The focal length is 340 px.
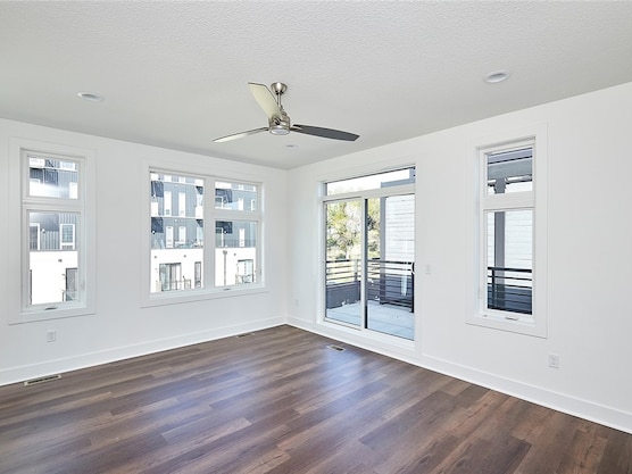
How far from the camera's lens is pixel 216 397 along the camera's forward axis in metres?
3.17

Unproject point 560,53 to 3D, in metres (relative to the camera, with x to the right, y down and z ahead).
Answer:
(1.58, -1.18, 2.15)

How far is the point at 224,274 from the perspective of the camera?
17.5 feet

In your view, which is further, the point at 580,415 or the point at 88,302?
the point at 88,302

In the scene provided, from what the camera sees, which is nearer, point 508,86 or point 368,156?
point 508,86

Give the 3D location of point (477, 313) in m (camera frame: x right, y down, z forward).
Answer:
(1.68, 0.79, 3.48)

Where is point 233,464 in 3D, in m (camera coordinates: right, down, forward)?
(-0.53, 1.47, 2.23)

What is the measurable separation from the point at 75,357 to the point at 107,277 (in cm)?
92

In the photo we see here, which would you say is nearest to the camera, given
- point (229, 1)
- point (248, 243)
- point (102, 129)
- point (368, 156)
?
point (229, 1)

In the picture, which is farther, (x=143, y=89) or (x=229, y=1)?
(x=143, y=89)

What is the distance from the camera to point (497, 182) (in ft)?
11.4

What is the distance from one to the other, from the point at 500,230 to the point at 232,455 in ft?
10.2

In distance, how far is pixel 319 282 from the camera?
5.43 m

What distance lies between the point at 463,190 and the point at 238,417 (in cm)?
303

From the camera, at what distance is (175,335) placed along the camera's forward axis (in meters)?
4.68

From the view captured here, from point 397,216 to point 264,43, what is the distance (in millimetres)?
2932

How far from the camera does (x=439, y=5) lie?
1739mm

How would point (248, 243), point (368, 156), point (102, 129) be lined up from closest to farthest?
point (102, 129), point (368, 156), point (248, 243)

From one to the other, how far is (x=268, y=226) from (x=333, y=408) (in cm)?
335

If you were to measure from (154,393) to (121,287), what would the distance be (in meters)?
1.57

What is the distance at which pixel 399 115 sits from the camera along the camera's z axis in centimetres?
327

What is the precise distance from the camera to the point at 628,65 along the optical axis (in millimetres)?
2284

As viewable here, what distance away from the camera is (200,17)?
1.87 metres
